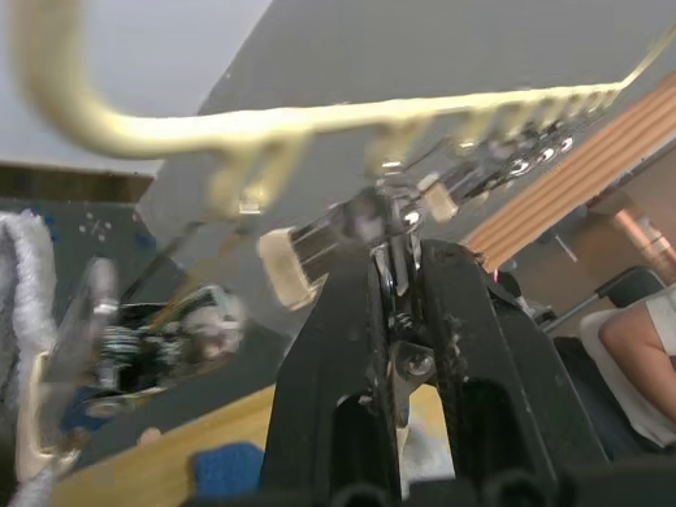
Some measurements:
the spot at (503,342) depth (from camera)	3 inches
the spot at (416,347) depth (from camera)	4 inches
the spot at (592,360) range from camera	41 inches
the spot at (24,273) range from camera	5 inches
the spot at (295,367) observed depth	3 inches
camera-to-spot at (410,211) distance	5 inches
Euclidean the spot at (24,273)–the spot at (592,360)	44 inches
